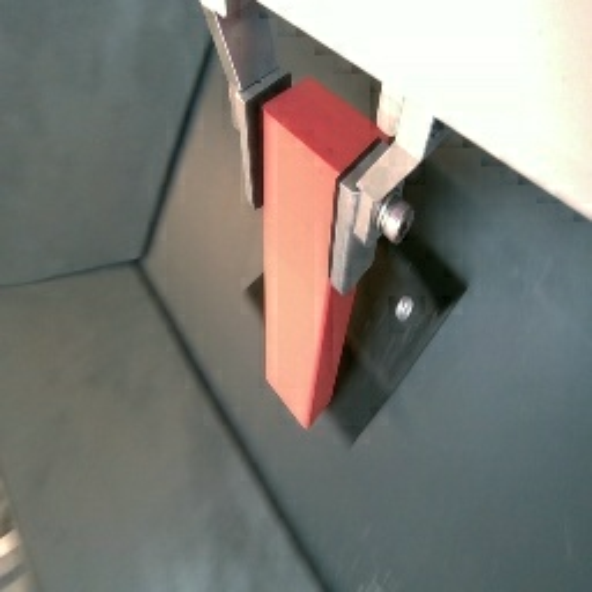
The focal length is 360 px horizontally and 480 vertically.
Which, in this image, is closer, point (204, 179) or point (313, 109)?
point (313, 109)

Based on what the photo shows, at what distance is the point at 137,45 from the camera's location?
32.3 cm

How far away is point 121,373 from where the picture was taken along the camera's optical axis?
38.5 cm

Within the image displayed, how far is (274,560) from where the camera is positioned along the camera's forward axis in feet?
1.043

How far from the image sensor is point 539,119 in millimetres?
62

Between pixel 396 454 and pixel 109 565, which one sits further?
pixel 109 565

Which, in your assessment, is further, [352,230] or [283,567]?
[283,567]

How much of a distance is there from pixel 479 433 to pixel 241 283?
21.3 cm

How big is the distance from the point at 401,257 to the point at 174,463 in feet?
0.890

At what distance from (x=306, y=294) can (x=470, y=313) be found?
0.419ft

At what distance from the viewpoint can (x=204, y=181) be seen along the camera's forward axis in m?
0.353

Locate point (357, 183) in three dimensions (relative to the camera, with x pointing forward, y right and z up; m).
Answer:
(0.106, 0.020, 0.025)

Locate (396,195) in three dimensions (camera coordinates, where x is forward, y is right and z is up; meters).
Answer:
(0.104, 0.031, 0.022)

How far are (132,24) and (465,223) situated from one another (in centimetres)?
30.2

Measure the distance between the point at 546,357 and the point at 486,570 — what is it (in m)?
0.116

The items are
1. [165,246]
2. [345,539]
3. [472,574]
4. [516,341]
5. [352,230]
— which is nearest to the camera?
[352,230]

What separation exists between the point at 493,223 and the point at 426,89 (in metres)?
0.171

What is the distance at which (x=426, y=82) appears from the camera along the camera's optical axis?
7.3cm

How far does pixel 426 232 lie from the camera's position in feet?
0.782

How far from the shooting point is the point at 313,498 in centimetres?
31.6

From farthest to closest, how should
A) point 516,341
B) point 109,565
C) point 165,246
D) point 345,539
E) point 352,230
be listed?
point 165,246 > point 109,565 > point 345,539 > point 516,341 > point 352,230

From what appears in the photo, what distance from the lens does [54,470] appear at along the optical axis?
356 millimetres

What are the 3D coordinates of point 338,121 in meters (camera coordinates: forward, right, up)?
(0.123, 0.017, 0.045)
